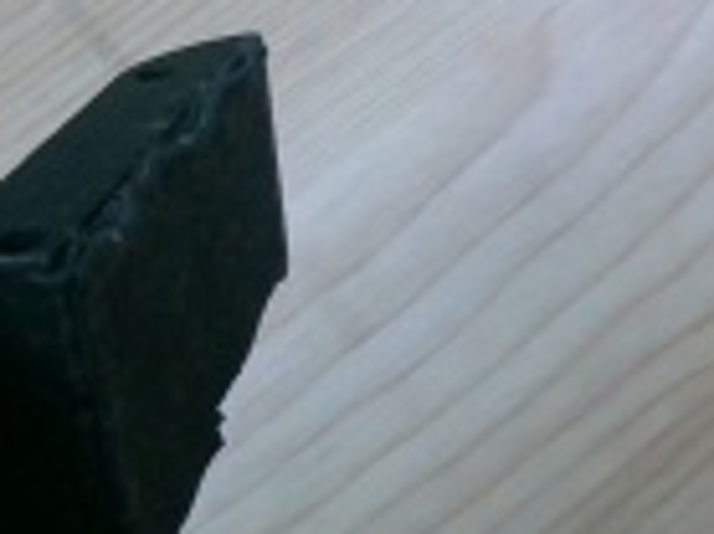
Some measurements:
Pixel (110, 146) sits 9.0 cm from the camera.
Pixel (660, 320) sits 18.5 cm from the camera.
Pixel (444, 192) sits 20.2 cm from the camera.
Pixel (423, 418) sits 19.1 cm from the camera.
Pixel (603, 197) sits 19.5 cm from the camera.
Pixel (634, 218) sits 19.2 cm from the camera.
